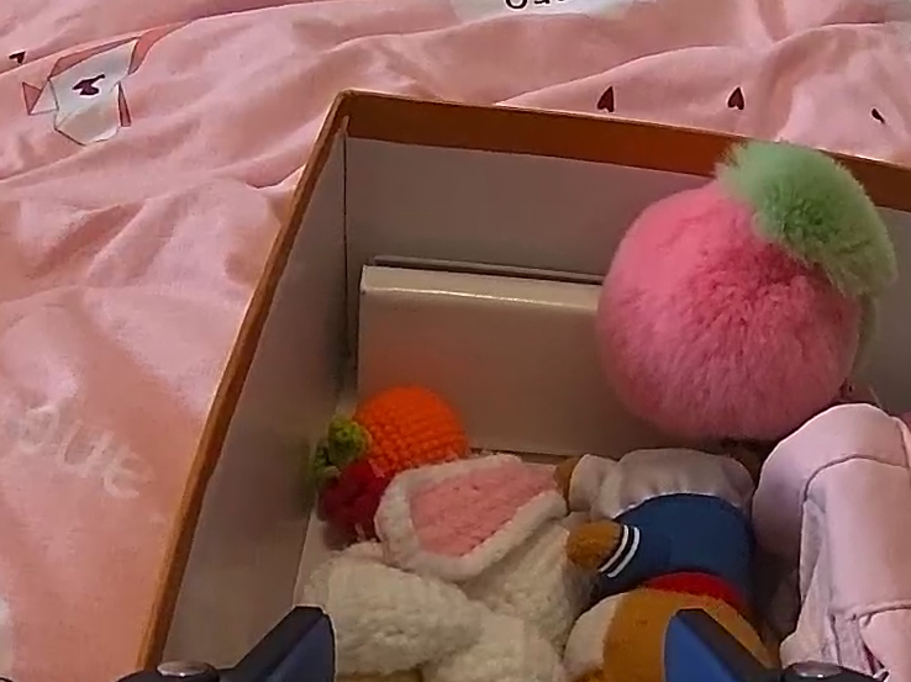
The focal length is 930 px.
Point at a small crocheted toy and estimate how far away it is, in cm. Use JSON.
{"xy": [401, 431], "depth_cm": 28.6}
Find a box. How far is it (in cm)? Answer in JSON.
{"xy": [484, 220], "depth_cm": 30.8}
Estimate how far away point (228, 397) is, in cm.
19.2
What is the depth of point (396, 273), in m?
0.307
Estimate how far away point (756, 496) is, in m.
0.253
